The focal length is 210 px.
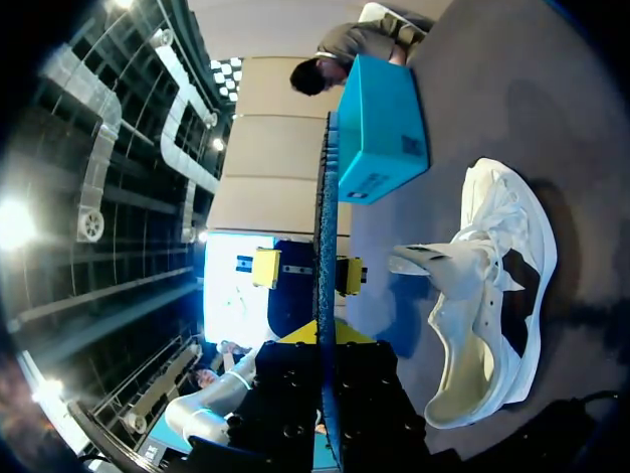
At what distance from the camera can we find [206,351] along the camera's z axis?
5278mm

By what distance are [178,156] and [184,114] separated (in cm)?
123.6

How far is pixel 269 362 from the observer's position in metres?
0.068

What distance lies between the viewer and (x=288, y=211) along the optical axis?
2.036m

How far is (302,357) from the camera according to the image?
72 mm

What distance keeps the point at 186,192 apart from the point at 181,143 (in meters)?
1.418

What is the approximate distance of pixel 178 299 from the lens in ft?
16.332

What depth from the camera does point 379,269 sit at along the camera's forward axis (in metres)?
0.584

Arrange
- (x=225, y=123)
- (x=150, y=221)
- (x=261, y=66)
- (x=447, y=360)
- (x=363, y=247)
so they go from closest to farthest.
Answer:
(x=447, y=360)
(x=363, y=247)
(x=261, y=66)
(x=150, y=221)
(x=225, y=123)

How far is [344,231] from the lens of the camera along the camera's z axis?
2025 mm

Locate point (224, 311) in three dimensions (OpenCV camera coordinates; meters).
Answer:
(-0.826, 0.667, 1.710)

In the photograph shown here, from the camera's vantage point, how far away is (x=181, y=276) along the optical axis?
5.284 meters

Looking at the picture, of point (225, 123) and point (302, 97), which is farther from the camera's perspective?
point (225, 123)

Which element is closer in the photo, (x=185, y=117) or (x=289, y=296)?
(x=289, y=296)

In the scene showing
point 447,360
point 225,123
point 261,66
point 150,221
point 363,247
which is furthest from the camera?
point 225,123

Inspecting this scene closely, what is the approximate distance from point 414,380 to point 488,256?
34.1 centimetres

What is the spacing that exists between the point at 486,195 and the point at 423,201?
0.769 feet

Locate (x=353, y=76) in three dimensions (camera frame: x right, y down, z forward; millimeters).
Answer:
(93, -422, 437)

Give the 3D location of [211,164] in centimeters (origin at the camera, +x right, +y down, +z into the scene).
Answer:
(-314.6, -218.1, 561.8)

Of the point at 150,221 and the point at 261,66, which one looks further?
the point at 150,221

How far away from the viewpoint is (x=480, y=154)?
8.53 inches

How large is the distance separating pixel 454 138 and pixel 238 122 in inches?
100.22

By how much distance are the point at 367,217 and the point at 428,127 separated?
40.6 cm
